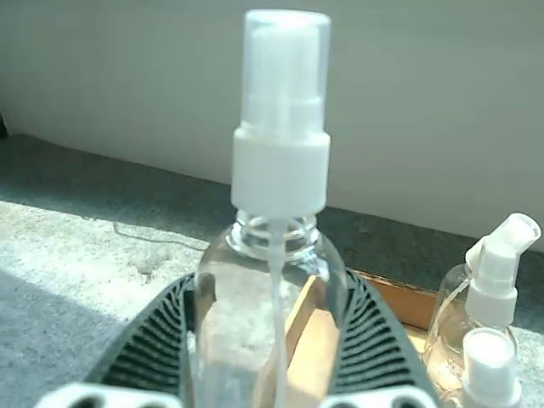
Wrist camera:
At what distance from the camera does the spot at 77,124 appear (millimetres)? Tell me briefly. Maybe 574 mm.
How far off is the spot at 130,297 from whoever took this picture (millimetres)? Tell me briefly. Somewhere near 356 mm.
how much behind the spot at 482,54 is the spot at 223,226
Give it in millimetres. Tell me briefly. 115 mm farther.
